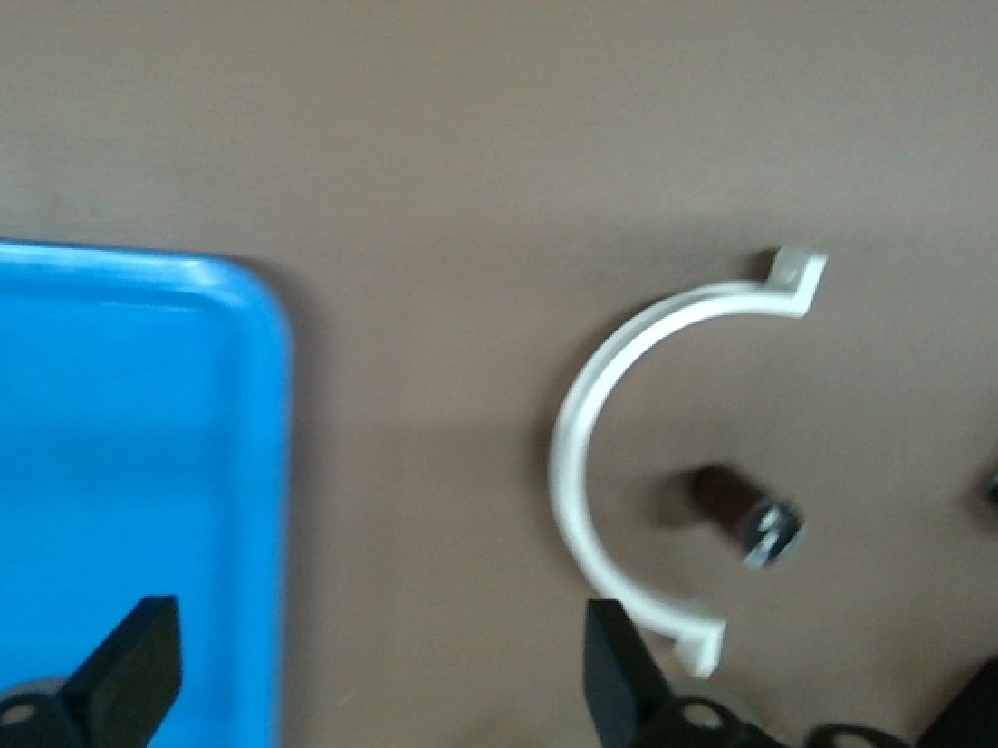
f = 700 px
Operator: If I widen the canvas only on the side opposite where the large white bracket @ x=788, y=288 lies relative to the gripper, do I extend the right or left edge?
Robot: Left.
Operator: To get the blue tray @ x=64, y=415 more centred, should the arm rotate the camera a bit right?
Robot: No.
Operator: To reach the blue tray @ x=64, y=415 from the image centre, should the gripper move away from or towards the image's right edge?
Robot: Away from.
